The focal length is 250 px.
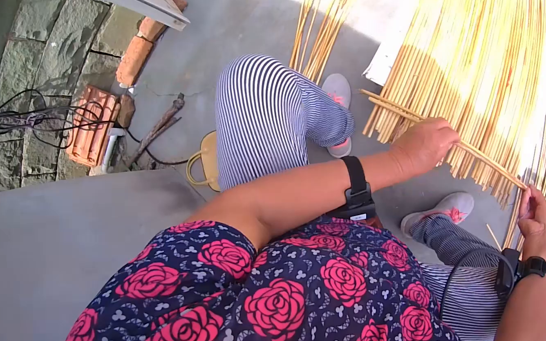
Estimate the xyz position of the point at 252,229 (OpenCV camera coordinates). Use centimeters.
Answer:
(-2.3, 6.2, 26.4)

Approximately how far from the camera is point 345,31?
2.247ft

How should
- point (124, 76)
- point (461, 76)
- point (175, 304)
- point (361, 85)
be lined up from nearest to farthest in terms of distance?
point (175, 304)
point (461, 76)
point (361, 85)
point (124, 76)

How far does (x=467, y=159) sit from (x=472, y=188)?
32.9 cm

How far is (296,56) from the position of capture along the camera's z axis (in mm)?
740

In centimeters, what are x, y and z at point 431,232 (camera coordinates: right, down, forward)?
(39.9, 15.1, 53.0)

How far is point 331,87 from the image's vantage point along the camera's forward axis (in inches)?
26.84

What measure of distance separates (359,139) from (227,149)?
47.3 cm

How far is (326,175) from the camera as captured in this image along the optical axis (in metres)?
0.306

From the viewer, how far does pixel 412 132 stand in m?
0.316

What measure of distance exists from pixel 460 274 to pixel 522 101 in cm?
41.9

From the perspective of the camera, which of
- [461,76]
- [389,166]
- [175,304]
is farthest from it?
[461,76]

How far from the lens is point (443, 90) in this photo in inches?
15.98

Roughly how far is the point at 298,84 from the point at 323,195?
0.186m

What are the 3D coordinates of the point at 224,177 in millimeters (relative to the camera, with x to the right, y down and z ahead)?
(-74, 9, 378)

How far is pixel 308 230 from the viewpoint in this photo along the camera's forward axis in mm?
338

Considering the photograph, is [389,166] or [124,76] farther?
[124,76]

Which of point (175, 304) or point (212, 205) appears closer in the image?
point (175, 304)

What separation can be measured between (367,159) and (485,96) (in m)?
0.343

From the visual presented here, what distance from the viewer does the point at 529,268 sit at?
7.93 inches

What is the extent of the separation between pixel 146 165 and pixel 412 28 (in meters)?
1.080

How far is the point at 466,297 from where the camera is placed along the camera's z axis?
26.4 cm

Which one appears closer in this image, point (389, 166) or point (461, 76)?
point (389, 166)
